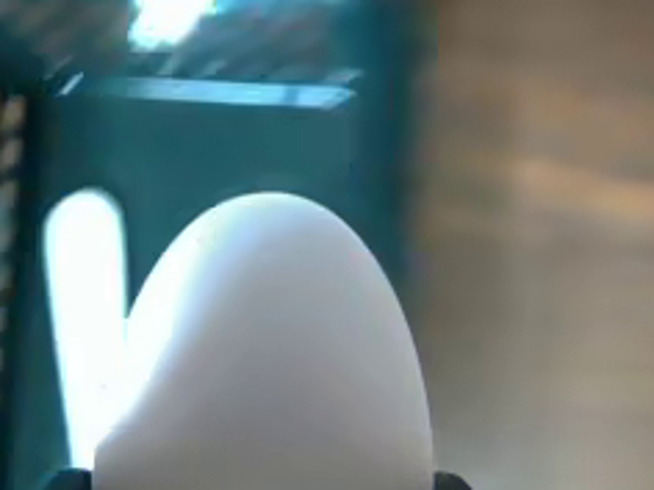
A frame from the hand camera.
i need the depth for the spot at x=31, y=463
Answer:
~11.0 inches
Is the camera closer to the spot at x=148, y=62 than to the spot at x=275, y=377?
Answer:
No
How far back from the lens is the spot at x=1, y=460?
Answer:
~10.9 inches
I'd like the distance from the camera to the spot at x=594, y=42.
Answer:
~10.5 inches
